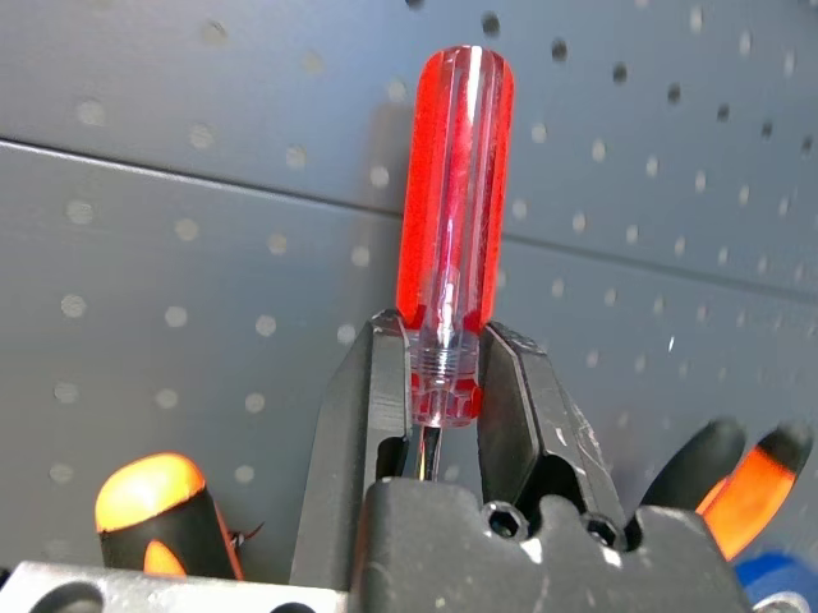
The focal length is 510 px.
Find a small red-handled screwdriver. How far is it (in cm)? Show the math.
Pixel: (453, 217)
Endpoints: (400, 257), (498, 266)
Size in pixels = √((498 − 400)² + (266 − 257)²) = 98 px
Real size ≈ 2.2 cm
Distance from the camera = focal length × real size ÷ size in pixels = 510 × 2.2 ÷ 98 = 11.4 cm
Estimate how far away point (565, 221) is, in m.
0.16
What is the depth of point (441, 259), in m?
0.11
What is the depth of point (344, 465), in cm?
7.1
